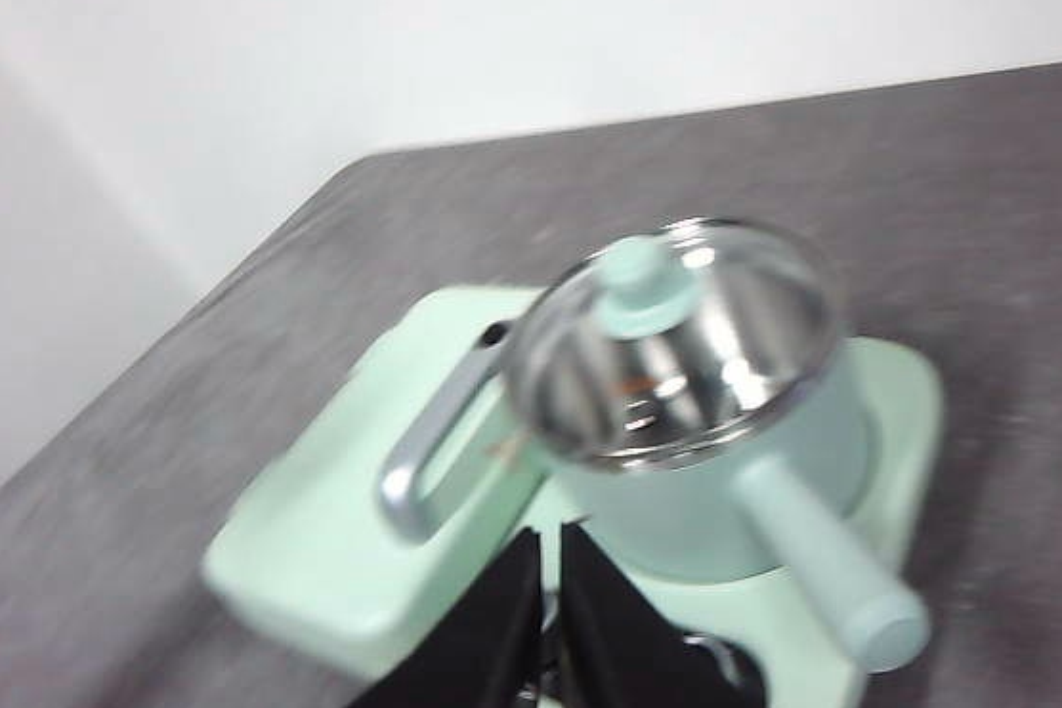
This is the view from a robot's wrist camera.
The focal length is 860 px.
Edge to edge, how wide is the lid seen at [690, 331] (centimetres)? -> I'd say 9.9 centimetres.
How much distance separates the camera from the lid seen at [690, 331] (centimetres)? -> I'd say 37.8 centimetres.
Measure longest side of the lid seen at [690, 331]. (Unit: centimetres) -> About 15.2 centimetres.
